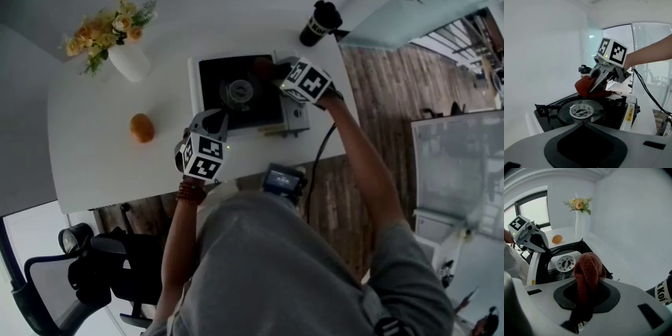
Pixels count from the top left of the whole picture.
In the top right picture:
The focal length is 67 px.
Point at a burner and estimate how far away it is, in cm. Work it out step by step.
Position in the image: (581, 109)
Edges: (569, 111), (593, 111)
Apparent span = 593 - 569 = 24 px
Actual span ≈ 6.7 cm
Distance = focal length × actual span / apparent span = 67 × 6.7 / 24 = 18.7 cm
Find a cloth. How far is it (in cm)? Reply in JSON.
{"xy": [584, 86], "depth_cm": 22.6}
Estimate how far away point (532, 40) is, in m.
0.601
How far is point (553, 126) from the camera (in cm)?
13.2
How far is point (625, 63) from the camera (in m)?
0.198
